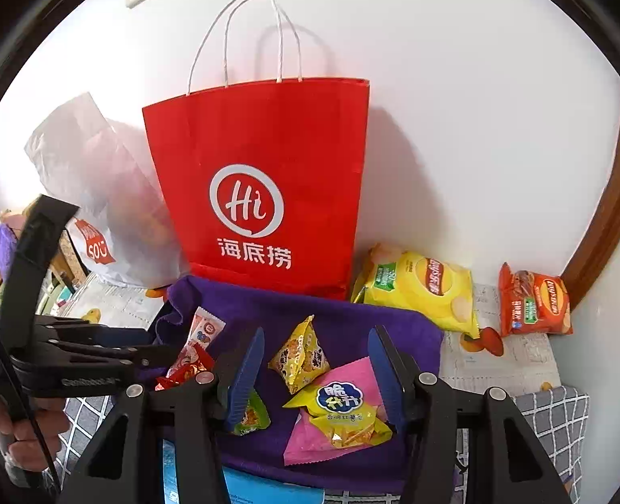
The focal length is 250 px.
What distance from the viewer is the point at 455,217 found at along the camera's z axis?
1.033 ft

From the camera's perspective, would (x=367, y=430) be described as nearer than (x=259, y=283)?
Yes

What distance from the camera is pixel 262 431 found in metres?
0.195

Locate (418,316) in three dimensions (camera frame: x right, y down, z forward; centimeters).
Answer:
(13.2, 7.7, 27.3)

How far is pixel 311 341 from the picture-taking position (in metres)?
0.209

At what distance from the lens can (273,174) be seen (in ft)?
0.697

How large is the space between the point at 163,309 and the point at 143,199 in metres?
0.155

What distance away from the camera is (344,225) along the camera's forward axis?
0.229m

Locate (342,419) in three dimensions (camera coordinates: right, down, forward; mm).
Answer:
(25, 134, 164)

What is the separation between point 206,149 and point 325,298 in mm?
215

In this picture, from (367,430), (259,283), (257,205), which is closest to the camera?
(367,430)

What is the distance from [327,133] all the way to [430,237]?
0.248 m

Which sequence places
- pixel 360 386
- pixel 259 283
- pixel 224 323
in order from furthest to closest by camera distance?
pixel 259 283 → pixel 224 323 → pixel 360 386

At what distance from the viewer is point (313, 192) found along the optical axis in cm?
21.5

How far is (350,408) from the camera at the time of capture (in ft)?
0.548

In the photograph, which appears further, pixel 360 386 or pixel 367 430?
pixel 360 386

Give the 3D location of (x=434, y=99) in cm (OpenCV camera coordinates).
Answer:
(14.6, -18.5, 22.6)

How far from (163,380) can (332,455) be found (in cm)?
18.3

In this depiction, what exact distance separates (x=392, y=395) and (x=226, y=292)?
0.909 feet

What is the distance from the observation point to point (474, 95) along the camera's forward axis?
204 millimetres

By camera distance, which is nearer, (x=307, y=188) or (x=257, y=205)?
(x=307, y=188)

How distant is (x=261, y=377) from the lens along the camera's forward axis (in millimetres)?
245

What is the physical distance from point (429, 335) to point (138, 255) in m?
0.402
